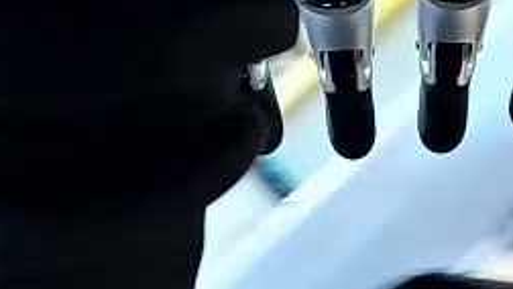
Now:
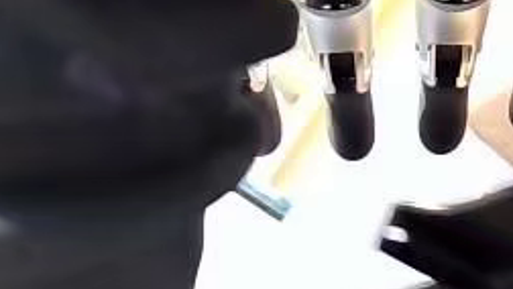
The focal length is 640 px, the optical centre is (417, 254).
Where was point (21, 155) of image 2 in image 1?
on the gripper
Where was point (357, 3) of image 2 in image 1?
on the gripper
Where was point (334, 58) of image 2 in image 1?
on the gripper
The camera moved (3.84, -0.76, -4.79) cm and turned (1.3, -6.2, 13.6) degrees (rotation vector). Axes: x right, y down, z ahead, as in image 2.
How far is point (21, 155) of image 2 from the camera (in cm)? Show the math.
In image 1: it moves with the camera, so can't triangulate
Depth by eye ≈ 5.2 cm
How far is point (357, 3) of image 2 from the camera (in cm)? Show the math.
In image 1: it moves with the camera, so can't triangulate
Depth by eye ≈ 13.3 cm
